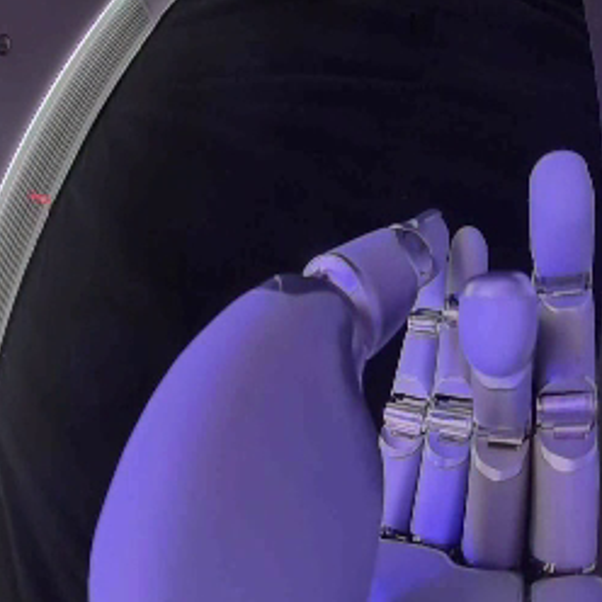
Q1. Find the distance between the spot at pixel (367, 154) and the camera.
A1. 67.8 centimeters

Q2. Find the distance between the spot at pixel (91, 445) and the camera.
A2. 74.8 centimeters

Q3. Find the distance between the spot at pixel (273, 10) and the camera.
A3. 98.5 centimeters

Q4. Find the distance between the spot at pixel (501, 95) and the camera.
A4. 61.4 centimeters

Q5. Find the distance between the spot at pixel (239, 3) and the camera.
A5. 108.3 centimeters

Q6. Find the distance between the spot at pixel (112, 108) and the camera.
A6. 119.3 centimeters

